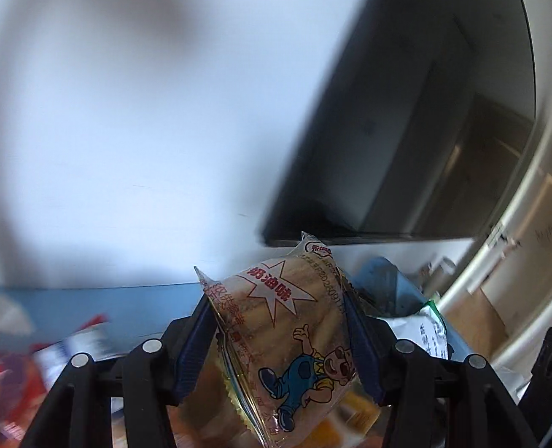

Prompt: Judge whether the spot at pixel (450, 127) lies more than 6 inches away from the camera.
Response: yes

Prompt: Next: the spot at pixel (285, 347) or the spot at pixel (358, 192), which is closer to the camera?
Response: the spot at pixel (285, 347)

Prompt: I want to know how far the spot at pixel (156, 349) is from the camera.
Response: around 2.7 inches

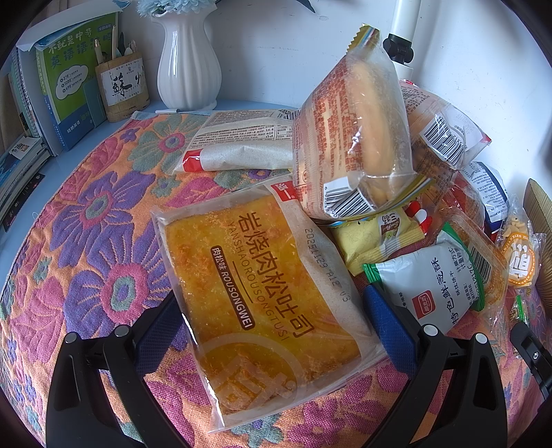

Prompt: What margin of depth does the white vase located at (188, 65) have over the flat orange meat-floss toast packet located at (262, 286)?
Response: around 3.9 inches

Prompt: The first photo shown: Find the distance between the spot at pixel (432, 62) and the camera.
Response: around 6.3 inches

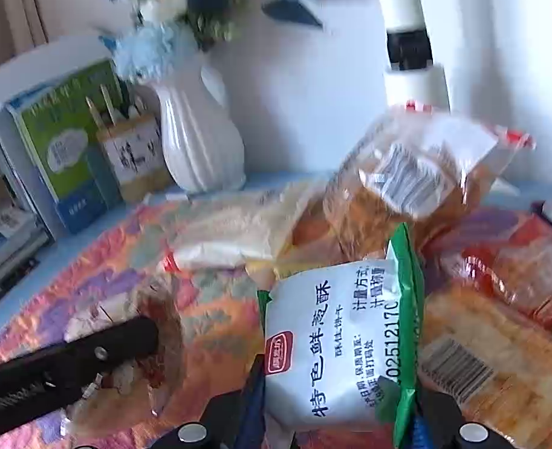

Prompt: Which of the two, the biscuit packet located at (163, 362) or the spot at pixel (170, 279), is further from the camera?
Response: the spot at pixel (170, 279)

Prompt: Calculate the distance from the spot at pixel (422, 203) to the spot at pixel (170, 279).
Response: around 8.2 inches

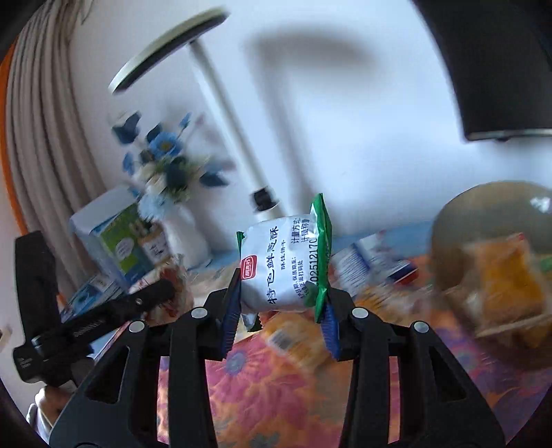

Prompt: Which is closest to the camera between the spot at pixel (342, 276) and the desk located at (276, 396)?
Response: the desk located at (276, 396)

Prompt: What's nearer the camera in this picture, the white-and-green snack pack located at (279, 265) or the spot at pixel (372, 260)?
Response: the white-and-green snack pack located at (279, 265)

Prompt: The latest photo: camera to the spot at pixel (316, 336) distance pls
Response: around 7.2 inches

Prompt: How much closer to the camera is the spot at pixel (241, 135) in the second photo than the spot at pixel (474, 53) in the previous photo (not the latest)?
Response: 4.3 inches

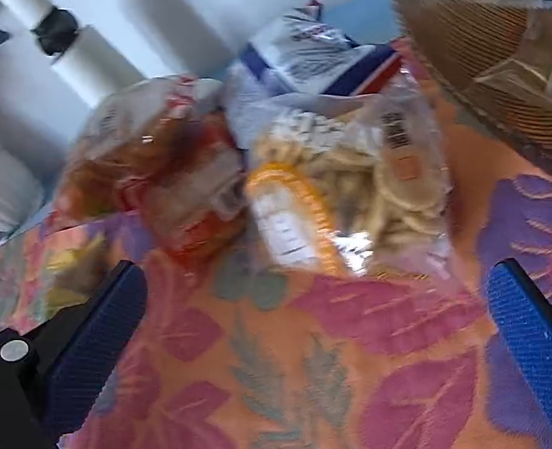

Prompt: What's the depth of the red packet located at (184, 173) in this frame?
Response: around 8.4 inches

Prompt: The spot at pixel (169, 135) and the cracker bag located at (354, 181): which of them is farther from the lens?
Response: the spot at pixel (169, 135)

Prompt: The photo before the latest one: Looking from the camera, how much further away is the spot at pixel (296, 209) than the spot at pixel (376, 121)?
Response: around 5.2 inches

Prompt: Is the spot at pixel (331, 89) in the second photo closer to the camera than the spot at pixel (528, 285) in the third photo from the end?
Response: yes

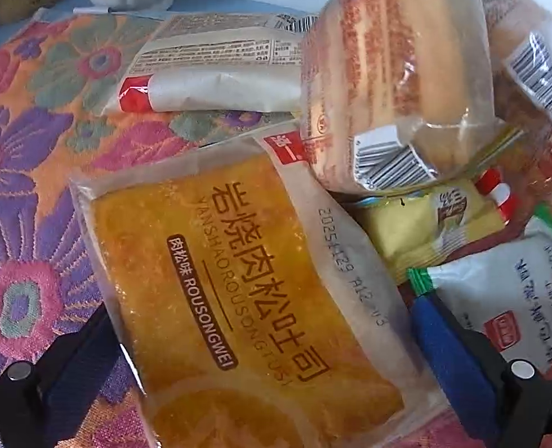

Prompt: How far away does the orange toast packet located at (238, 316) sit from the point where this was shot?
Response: around 3.5 inches

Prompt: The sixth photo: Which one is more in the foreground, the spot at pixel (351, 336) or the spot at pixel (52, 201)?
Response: the spot at pixel (351, 336)

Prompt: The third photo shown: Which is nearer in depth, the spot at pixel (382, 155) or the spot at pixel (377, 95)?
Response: the spot at pixel (382, 155)

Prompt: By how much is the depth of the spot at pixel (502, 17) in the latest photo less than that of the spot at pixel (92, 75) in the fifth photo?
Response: 6.4 inches

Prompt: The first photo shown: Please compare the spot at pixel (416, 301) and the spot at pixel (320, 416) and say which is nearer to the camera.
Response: the spot at pixel (320, 416)

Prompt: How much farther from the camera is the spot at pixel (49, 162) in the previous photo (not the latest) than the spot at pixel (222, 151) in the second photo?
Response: 12.8 inches

